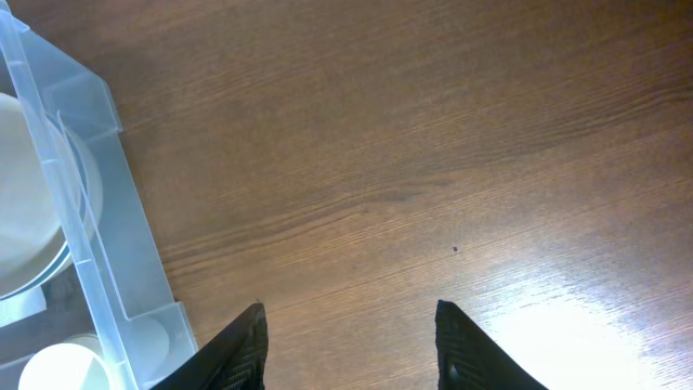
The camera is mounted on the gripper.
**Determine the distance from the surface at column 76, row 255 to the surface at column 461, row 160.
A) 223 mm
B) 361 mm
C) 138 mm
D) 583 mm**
B

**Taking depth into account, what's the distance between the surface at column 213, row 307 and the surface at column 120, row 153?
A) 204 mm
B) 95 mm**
A

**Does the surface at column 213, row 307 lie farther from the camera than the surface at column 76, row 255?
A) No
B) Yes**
B

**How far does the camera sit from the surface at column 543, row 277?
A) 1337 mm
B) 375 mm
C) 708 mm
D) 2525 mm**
B

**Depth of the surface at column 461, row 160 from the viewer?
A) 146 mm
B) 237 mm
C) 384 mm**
C

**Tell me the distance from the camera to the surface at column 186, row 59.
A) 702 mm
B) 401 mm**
B

